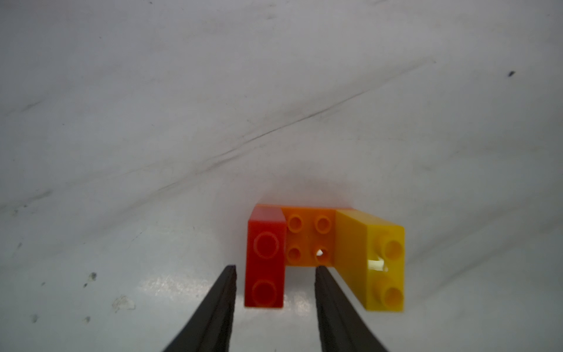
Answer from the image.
What vertical correction in the tool frame aligns the tool tip with the red brick at (265, 244)?

0.032 m up

What depth would a depth sensor at the camera report for the red brick at (265, 244)?

0.072 m

